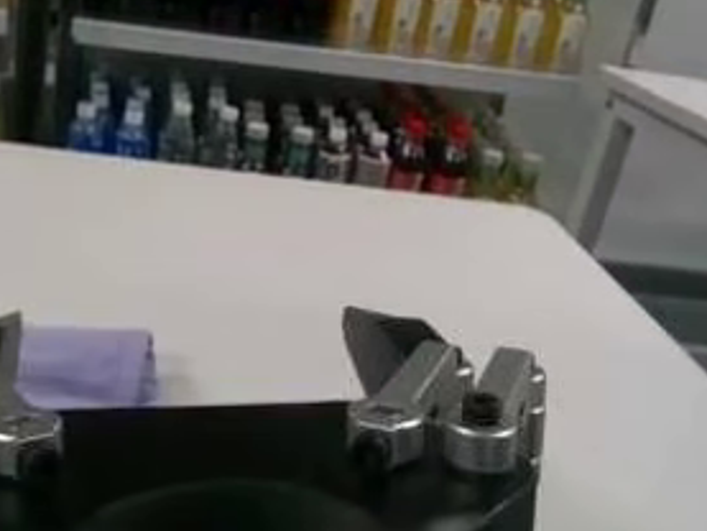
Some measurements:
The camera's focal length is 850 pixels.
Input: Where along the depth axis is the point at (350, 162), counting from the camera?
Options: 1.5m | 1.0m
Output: 1.5m
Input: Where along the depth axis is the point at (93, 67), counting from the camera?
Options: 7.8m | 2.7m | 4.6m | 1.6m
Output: 1.6m
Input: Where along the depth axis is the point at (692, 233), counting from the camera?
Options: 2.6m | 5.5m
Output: 2.6m
